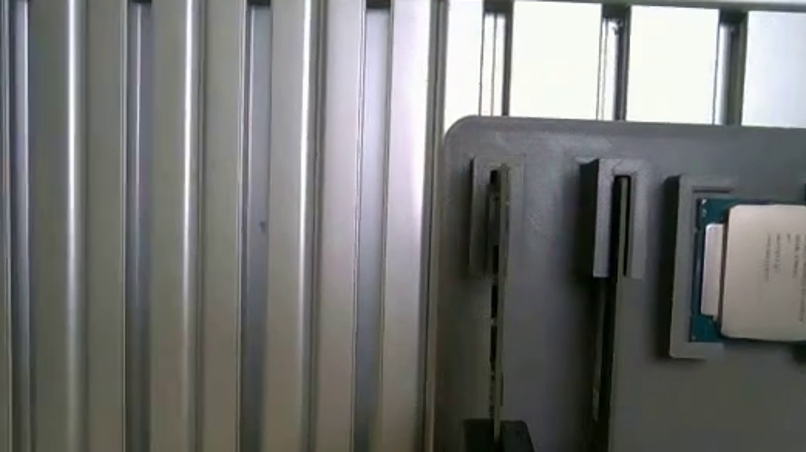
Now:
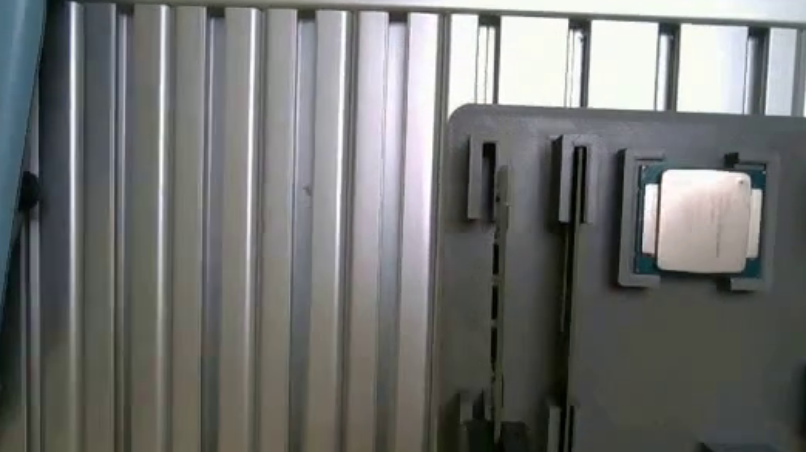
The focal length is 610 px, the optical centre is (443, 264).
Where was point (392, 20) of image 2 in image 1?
[371, 5]
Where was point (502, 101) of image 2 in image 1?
[515, 108]
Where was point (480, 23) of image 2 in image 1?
[486, 9]
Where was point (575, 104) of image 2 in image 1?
[609, 111]
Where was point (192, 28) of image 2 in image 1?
[109, 15]
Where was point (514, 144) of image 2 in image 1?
[532, 168]
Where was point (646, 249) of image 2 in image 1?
[706, 309]
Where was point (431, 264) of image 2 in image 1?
[422, 323]
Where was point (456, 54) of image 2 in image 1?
[454, 48]
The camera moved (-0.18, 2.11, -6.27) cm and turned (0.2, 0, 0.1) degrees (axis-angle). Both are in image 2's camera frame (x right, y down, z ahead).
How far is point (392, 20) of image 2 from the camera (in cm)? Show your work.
In image 1: (371, 5)
Lens distortion: small
With the camera's turn undone = (371, 5) rotated by (-0.2, 0, -0.1) degrees = (371, 8)
Shift in x = 371 - 392 = -21 px
Pixels from centre = 371 - 443 = -72 px
Depth = (focal length * move right - pixels from centre * move ahead) / shift = (610 * (-0.18) - (-72) * (-6.27)) / (-21) = (-109.8 - 451.44) / (-21) = -561.24 / (-21) = 26.7 cm
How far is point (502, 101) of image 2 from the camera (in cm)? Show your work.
In image 1: (515, 108)
Lens distortion: small
With the camera's turn undone = (515, 108) rotated by (-0.2, 0, -0.1) degrees = (515, 110)
Shift in x = 515 - 502 = 13 px
Pixels from centre = 515 - 443 = 72 px
Depth = (focal length * move right - pixels from centre * move ahead) / shift = (610 * (-0.18) - 72 * (-6.27)) / 13 = (-109.8 - (-451.44)) / 13 = 341.64 / 13 = 26.3 cm
